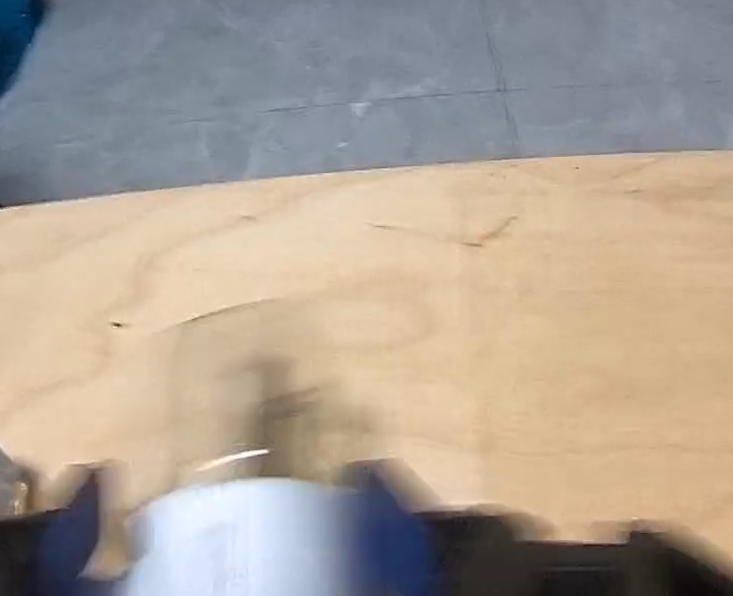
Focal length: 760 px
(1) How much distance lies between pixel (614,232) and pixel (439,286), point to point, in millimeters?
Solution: 53 mm
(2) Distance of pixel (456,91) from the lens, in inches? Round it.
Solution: 34 in
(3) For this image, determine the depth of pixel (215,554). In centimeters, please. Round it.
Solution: 10 cm
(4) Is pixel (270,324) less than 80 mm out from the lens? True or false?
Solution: false
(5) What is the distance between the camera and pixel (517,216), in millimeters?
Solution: 215 mm
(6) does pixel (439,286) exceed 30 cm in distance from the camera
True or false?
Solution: false
